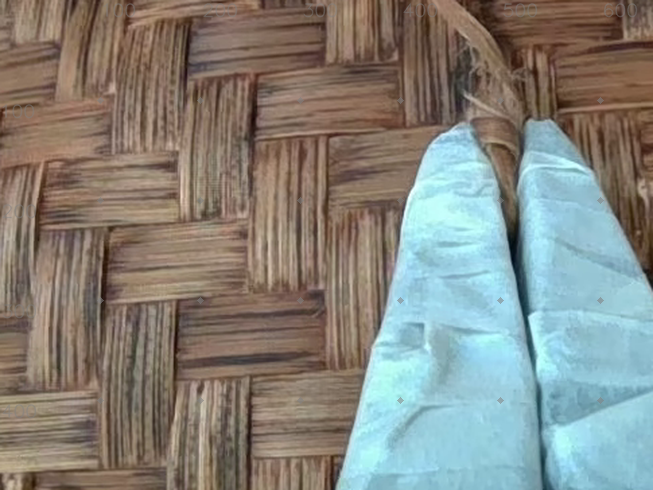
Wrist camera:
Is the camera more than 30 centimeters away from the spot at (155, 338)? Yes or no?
no
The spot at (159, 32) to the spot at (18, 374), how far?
~6.6 centimeters
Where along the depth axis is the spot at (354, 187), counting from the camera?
~14.6 centimeters
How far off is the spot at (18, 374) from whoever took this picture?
~15.7 centimeters
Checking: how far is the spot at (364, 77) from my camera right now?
~15.1 centimeters
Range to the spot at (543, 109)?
~14.0 centimeters
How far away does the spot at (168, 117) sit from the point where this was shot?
~16.0 centimeters
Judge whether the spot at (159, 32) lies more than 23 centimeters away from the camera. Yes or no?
no
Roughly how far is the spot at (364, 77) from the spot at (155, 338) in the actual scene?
~5.6 centimeters
